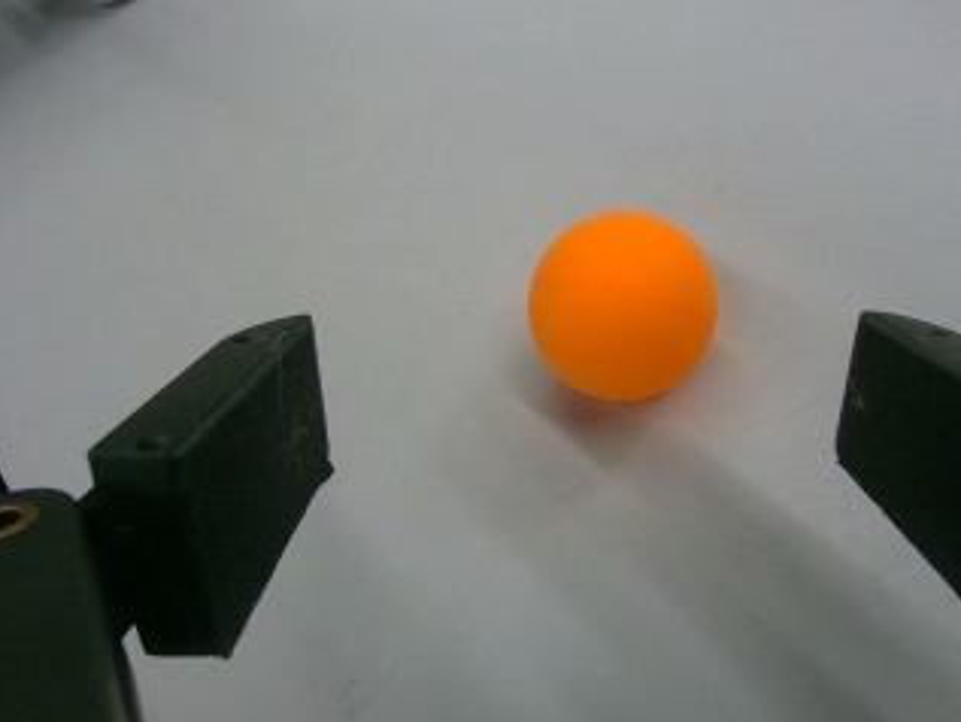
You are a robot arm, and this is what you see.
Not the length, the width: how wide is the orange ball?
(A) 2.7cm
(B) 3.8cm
(B) 3.8cm
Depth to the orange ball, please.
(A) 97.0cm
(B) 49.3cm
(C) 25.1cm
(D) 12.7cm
(D) 12.7cm
